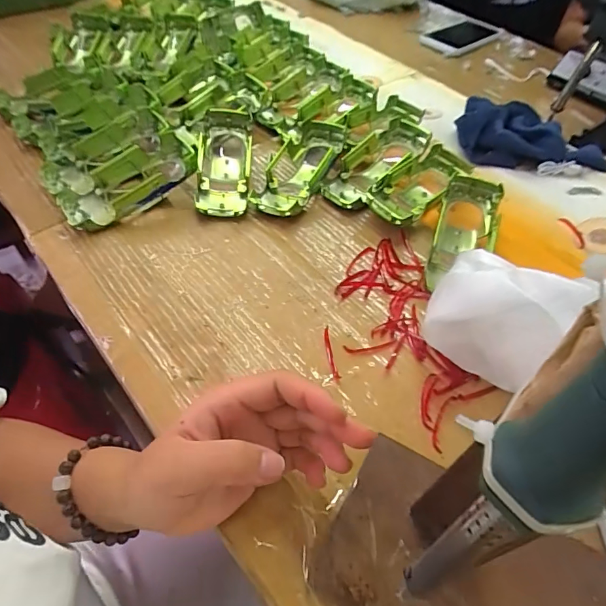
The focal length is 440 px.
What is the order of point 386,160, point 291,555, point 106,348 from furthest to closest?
point 386,160, point 106,348, point 291,555

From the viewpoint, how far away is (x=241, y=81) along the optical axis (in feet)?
1.794

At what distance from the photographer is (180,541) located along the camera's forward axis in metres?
0.459

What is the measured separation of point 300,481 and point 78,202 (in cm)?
33.6

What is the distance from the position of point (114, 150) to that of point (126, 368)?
0.882 feet

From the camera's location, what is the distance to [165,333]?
34.3 centimetres

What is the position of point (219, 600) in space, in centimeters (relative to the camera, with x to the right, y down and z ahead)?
(-8.5, 30.2, 44.6)

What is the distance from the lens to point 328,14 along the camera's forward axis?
0.768 meters

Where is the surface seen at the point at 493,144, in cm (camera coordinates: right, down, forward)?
(22.1, -18.3, 50.9)

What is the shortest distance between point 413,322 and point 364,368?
6.2cm

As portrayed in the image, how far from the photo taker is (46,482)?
29.4cm

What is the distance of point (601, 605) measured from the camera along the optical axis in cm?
23.8

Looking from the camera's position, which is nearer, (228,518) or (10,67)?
(228,518)

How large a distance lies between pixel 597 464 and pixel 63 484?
0.282 metres

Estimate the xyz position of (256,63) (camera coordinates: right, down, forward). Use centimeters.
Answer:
(-6.9, -35.2, 64.6)

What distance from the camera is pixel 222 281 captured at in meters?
0.380

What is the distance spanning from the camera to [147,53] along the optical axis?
675 millimetres

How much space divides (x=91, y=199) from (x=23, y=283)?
3.521 ft

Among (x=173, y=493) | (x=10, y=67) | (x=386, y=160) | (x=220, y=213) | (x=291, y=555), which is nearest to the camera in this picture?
(x=173, y=493)

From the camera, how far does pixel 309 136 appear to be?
482 mm

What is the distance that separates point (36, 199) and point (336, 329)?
33.2 cm

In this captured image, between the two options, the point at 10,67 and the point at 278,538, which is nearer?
the point at 278,538

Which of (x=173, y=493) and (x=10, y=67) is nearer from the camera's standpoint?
(x=173, y=493)
